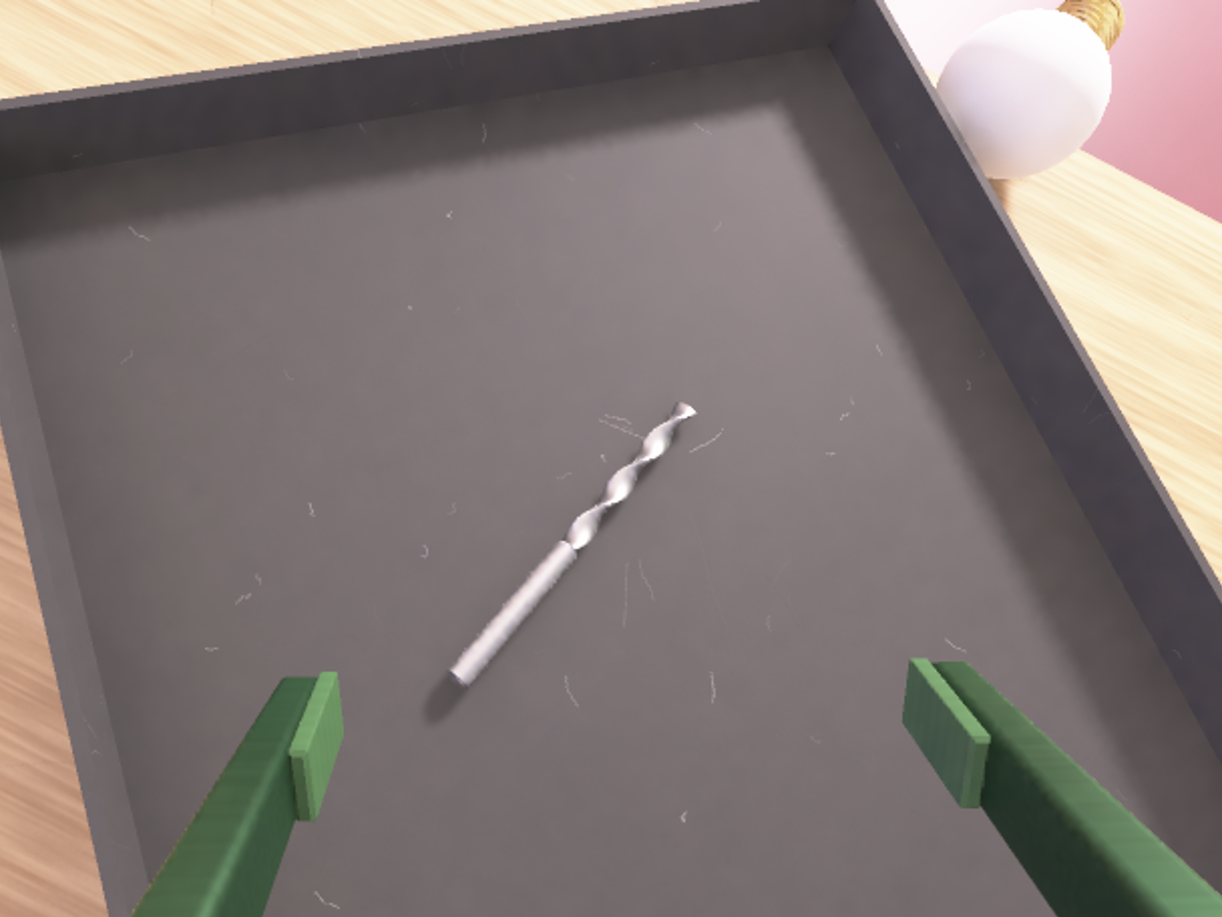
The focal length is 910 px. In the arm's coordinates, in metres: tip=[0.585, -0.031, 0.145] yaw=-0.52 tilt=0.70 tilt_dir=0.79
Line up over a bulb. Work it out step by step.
Bulb: at (1032, 85)
Where the gripper would land if it went straight down: (536, 728)
Error right in the picture ~ 0.109 m
Error up in the picture ~ 0.135 m
Picture right, in the arm's axes = (cos(yaw), sin(yaw)) = (cos(-0.52), sin(-0.52)) = (0.868, -0.497)
Picture up, in the arm's axes = (-sin(yaw), cos(yaw)) = (0.497, 0.868)
Move = error right * picture right + error up * picture up = 0.109 * (0.868, -0.497) + 0.135 * (0.497, 0.868) = (0.162, 0.063) m
New position = tip + move = (0.585, -0.031) + (0.162, 0.063) = (0.747, 0.032) m
Length of the move = sqrt(0.162**2 + 0.063**2) = 0.174 m
Already lined up (within 0.02 m)? 0.174 >= 0.02, so no
